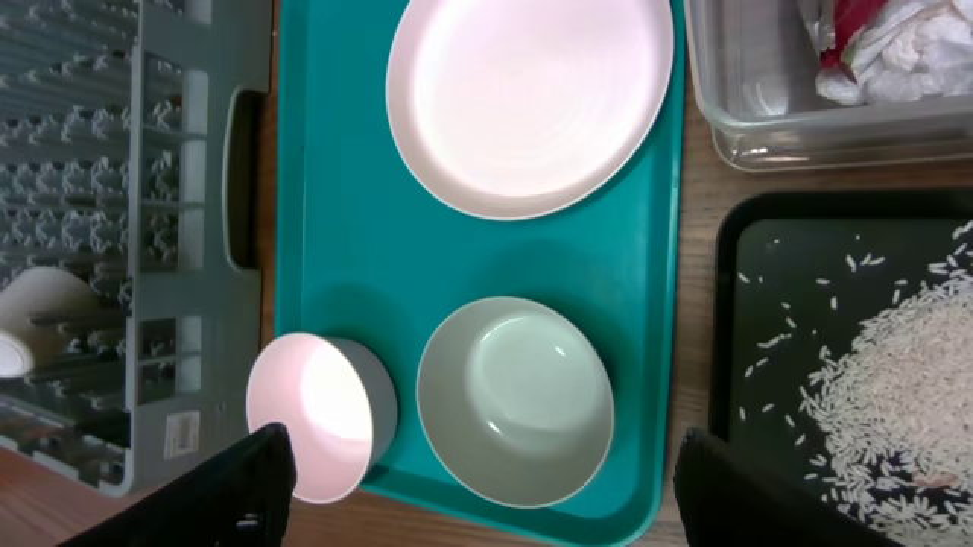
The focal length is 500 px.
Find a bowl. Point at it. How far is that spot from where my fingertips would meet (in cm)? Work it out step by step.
Where the fingertips would meet: at (480, 452), depth ≈ 9.5 cm
Bowl: at (517, 398), depth ≈ 32.0 cm
Ahead = object depth − fingertip depth = 32.0 − 9.5 = 22.5 cm
Right of the fingertips ≈ 2.3 cm
Down from the fingertips ≈ 4.8 cm
Straight-line distance = √(ahead² + right² + down²) = √(22.5² + 2.3² + 4.8²) = 23.1 cm
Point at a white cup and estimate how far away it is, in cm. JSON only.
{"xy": [29, 312], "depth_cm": 43.3}
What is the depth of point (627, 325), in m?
0.295
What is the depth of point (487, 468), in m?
0.308
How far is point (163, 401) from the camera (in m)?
0.366
